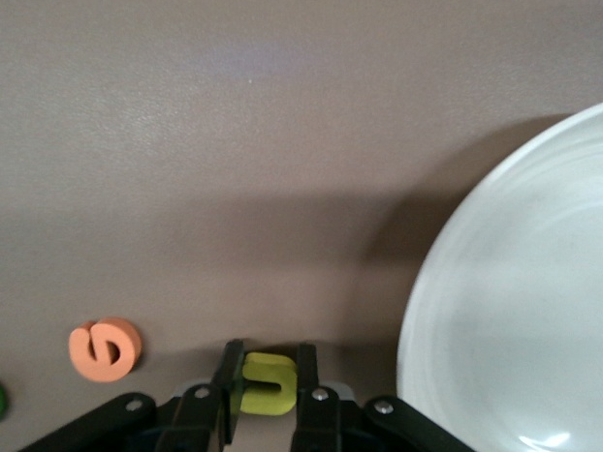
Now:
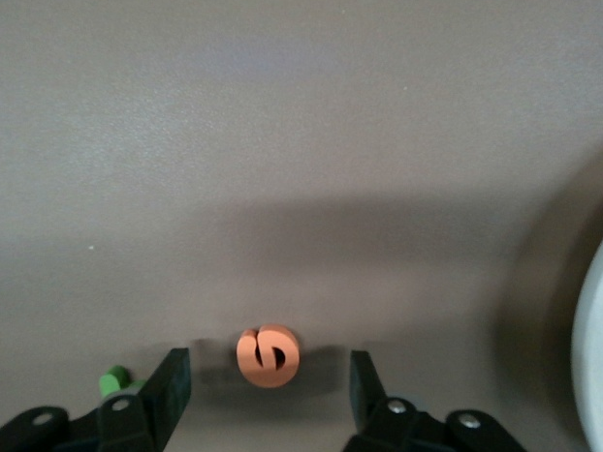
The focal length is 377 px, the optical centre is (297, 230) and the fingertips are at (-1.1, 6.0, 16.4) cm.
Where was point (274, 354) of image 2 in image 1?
[108, 348]
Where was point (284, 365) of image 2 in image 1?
[119, 359]
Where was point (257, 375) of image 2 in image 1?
[91, 368]
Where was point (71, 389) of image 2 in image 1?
out of view
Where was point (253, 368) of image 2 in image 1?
[87, 361]
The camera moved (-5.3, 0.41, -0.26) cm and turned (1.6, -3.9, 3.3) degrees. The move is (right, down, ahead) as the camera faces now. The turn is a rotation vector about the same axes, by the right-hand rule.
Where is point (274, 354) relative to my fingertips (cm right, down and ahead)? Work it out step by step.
Same point in image 1: (108, 348)
Lens distortion: small
With the camera's turn undone = (108, 348) rotated by (-1.6, 3.9, -3.3) degrees = (145, 366)
Shift in x = 145 - 274 = -129 px
Pixels from centre = 145 - 297 = -152 px
Depth = (focal length × move right - pixels from centre × move ahead) / shift = (377 × (-5.3) - (-152) × (-0.26)) / (-129) = (-1998.1 - 39.52) / (-129) = -2037.62 / (-129) = 15.8 cm
Right of the camera = (x - centre x) × depth / focal length = (274 - 297) × 15.8 / 377 = -1.0 cm
Down from the camera = (y - centre y) × depth / focal length = (354 - 230) × 15.8 / 377 = 5.2 cm
From the fingertips = (right, down, depth) - fingertips = (-1.0, 5.2, 15.8) - (-1.1, 6.0, 16.4) = (0.1, -0.8, -0.6) cm
Between the fingers? yes
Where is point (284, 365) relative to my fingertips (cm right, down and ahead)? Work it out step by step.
Same point in image 1: (119, 359)
Lens distortion: small
With the camera's turn undone = (119, 359) rotated by (-1.6, 3.9, -3.3) degrees = (156, 376)
Shift in x = 156 - 284 = -128 px
Pixels from centre = 156 - 297 = -141 px
Depth = (focal length × move right - pixels from centre × move ahead) / shift = (377 × (-5.3) - (-141) × (-0.26)) / (-128) = (-1998.1 - 36.66) / (-128) = -2034.76 / (-128) = 15.9 cm
Right of the camera = (x - centre x) × depth / focal length = (284 - 297) × 15.9 / 377 = -0.5 cm
Down from the camera = (y - centre y) × depth / focal length = (365 - 230) × 15.9 / 377 = 5.7 cm
From the fingertips = (right, down, depth) - fingertips = (-0.5, 5.7, 15.9) - (-1.1, 6.0, 16.4) = (0.6, -0.3, -0.5) cm
Between the fingers? yes
